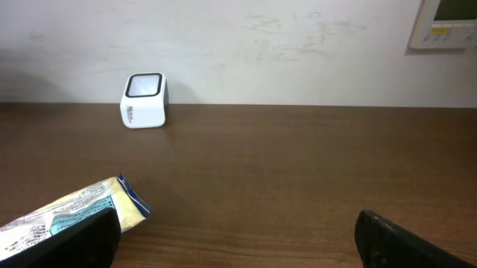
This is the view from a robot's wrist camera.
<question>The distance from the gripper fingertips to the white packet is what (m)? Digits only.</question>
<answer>0.244</answer>
